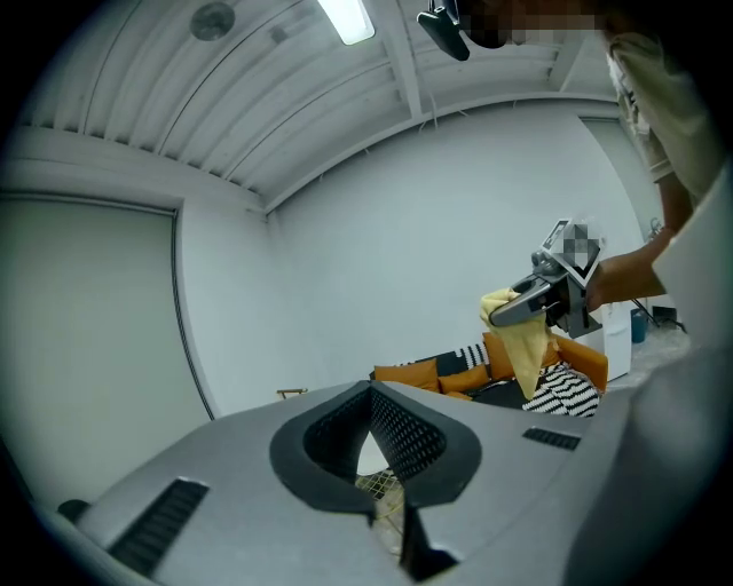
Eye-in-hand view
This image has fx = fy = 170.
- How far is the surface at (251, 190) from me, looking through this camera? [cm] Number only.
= 175.1
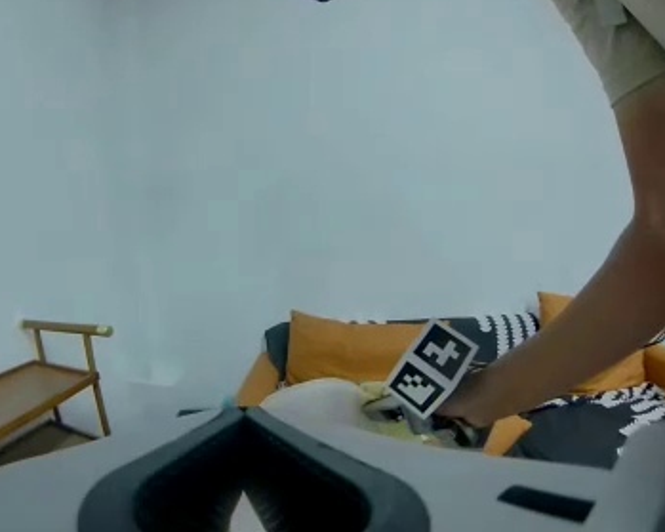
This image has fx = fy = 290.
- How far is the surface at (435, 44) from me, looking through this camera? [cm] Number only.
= 101.7
